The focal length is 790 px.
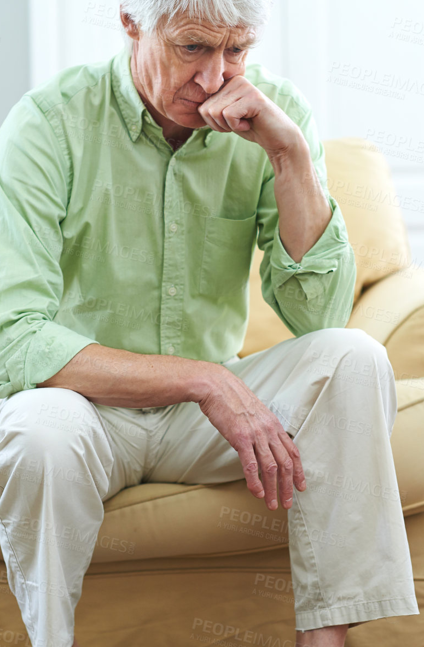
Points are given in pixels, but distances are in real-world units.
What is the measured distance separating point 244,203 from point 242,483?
45cm

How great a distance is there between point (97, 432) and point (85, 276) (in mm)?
290

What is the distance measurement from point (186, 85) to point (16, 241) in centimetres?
32

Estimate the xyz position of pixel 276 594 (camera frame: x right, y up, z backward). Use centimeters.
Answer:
(10, -42, -120)

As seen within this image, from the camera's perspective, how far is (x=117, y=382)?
1.06m

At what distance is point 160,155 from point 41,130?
18 centimetres

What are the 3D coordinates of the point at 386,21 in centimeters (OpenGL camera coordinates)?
(62, 107, -285)

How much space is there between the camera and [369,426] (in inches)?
39.9

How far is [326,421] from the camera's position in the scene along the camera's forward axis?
103 centimetres

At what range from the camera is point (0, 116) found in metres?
2.84

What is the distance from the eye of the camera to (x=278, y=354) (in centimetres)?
114

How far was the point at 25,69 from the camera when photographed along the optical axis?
2.82m

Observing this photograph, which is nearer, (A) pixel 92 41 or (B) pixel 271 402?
(B) pixel 271 402

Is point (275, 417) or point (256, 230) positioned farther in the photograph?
point (256, 230)

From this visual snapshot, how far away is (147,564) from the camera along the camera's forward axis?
1184 millimetres

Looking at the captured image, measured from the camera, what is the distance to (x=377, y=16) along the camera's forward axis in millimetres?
2850

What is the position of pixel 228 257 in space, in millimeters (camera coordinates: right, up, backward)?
(26, 104, -1259)

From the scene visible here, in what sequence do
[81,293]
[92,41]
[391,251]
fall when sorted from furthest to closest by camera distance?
[92,41] → [391,251] → [81,293]

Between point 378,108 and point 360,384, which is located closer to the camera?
point 360,384

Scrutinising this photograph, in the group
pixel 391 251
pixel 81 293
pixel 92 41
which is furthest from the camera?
pixel 92 41

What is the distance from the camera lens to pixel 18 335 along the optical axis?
41.4 inches

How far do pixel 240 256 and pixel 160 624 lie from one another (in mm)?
593

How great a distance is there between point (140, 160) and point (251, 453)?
50 centimetres
